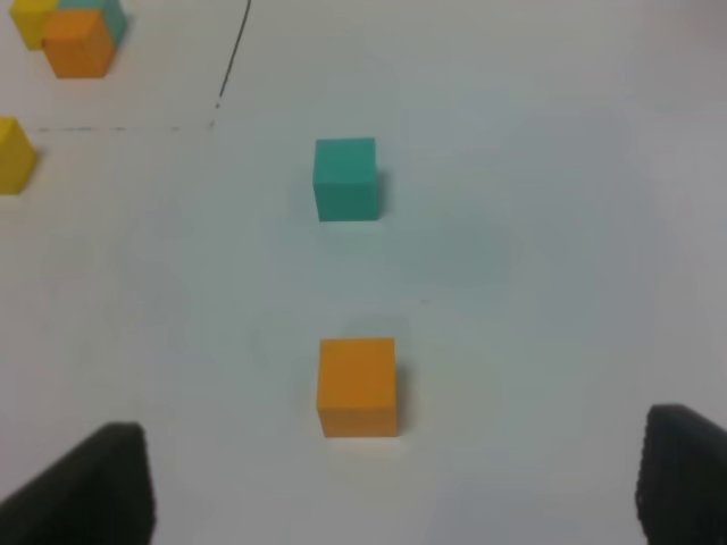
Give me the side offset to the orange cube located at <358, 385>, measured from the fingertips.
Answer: Left by 0.5 centimeters.
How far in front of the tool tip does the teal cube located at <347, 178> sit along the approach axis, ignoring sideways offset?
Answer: Roughly 33.3 centimeters.
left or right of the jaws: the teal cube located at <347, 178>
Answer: Left.
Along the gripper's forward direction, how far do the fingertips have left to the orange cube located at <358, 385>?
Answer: Roughly 20.3 centimeters.
